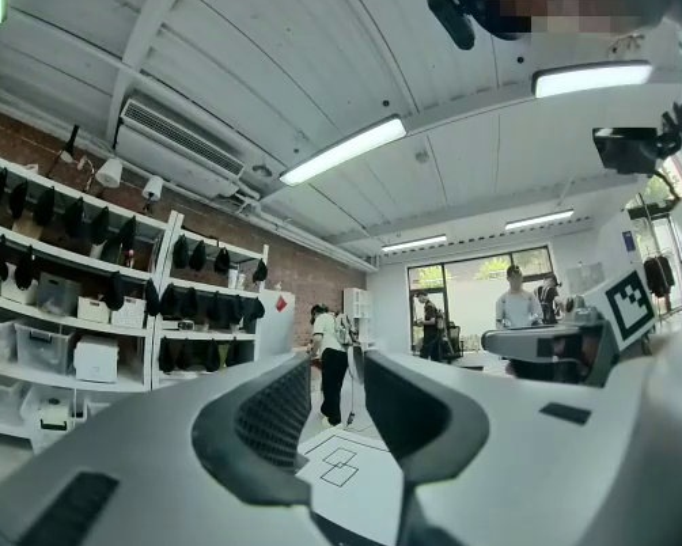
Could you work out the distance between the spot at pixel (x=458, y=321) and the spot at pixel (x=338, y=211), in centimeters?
362.0 centimeters.
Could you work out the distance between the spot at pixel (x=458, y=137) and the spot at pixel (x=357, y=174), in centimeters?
124.3 centimeters.
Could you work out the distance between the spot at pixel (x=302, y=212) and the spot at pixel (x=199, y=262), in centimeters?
210.9 centimeters.
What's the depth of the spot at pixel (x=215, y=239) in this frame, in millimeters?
1808 millimeters.
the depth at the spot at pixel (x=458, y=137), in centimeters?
168.3 centimeters.
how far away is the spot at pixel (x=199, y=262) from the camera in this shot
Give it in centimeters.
160.9 centimeters.
